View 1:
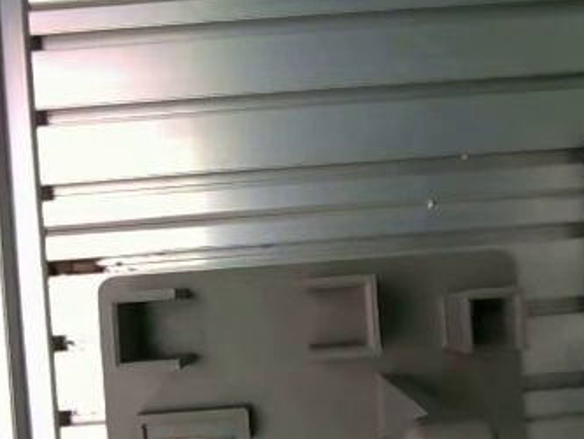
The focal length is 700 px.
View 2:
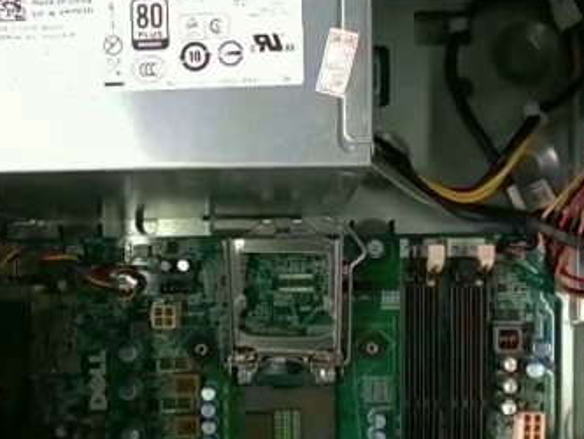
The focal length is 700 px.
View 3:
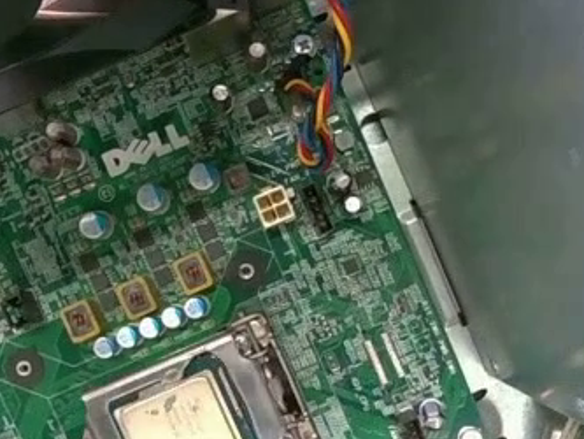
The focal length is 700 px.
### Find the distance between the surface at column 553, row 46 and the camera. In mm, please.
104 millimeters.

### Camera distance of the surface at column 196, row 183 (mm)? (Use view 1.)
The depth is 374 millimeters.

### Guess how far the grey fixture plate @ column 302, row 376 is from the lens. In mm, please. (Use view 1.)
Looks like 355 millimeters.

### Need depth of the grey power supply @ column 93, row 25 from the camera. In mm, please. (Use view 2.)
About 168 millimeters from the camera.

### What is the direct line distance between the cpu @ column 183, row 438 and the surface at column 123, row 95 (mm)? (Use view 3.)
106 millimeters or so.

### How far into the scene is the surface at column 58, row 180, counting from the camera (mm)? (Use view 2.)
The depth is 183 millimeters.

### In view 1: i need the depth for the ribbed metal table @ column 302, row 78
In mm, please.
The depth is 378 millimeters.

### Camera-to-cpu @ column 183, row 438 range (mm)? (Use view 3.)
Somewhere near 206 millimeters.

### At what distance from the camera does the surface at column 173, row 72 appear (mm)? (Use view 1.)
Somewhere near 379 millimeters.

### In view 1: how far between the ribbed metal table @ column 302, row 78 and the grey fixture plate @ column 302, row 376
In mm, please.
It comes to 157 millimeters.

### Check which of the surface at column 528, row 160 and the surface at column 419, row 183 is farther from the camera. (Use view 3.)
I'd go with the surface at column 419, row 183.

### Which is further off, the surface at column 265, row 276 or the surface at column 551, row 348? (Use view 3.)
The more distant is the surface at column 265, row 276.

